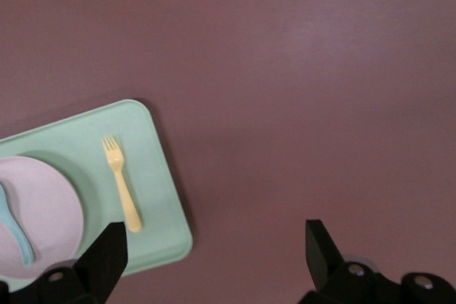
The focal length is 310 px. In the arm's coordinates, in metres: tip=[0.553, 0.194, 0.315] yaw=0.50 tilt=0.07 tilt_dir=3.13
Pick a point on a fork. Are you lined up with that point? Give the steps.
Fork: at (112, 149)
Where the gripper would land: (240, 136)
Gap right in the picture ≈ -0.201 m
Gap up in the picture ≈ -0.019 m
Picture right, in the arm's axes = (cos(yaw), sin(yaw)) = (cos(0.50), sin(0.50)) = (0.878, 0.479)
Picture up, in the arm's axes = (-sin(yaw), cos(yaw)) = (-0.479, 0.878)
Move = gap right × picture right + gap up × picture up = -0.201 × (0.878, 0.479) + (-0.019) × (-0.479, 0.878) = (-0.167, -0.113) m
New position = tip + move = (0.553, 0.194) + (-0.167, -0.113) = (0.386, 0.081) m
Distance to move = √((-0.167)² + (-0.113)²) = 0.202 m
Lined up (within 0.02 m)? 0.202 ≥ 0.02, so no
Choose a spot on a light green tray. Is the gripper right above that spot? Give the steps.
Light green tray: at (68, 144)
Where the gripper would land: (240, 136)
Gap right in the picture ≈ -0.272 m
Gap up in the picture ≈ -0.011 m
Picture right, in the arm's axes = (cos(yaw), sin(yaw)) = (cos(0.50), sin(0.50)) = (0.878, 0.479)
Picture up, in the arm's axes = (-sin(yaw), cos(yaw)) = (-0.479, 0.878)
Move = gap right × picture right + gap up × picture up = -0.272 × (0.878, 0.479) + (-0.011) × (-0.479, 0.878) = (-0.234, -0.140) m
New position = tip + move = (0.553, 0.194) + (-0.234, -0.140) = (0.319, 0.054) m
Distance to move = √((-0.234)² + (-0.140)²) = 0.273 m
Lined up (within 0.02 m)? 0.273 ≥ 0.02, so no
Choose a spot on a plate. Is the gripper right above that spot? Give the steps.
Plate: at (45, 204)
Where the gripper would land: (240, 136)
Gap right in the picture ≈ -0.312 m
Gap up in the picture ≈ -0.106 m
Picture right, in the arm's axes = (cos(yaw), sin(yaw)) = (cos(0.50), sin(0.50)) = (0.878, 0.479)
Picture up, in the arm's axes = (-sin(yaw), cos(yaw)) = (-0.479, 0.878)
Move = gap right × picture right + gap up × picture up = -0.312 × (0.878, 0.479) + (-0.106) × (-0.479, 0.878) = (-0.223, -0.243) m
New position = tip + move = (0.553, 0.194) + (-0.223, -0.243) = (0.330, -0.049) m
Distance to move = √((-0.223)² + (-0.243)²) = 0.330 m
Lined up (within 0.02 m)? 0.330 ≥ 0.02, so no
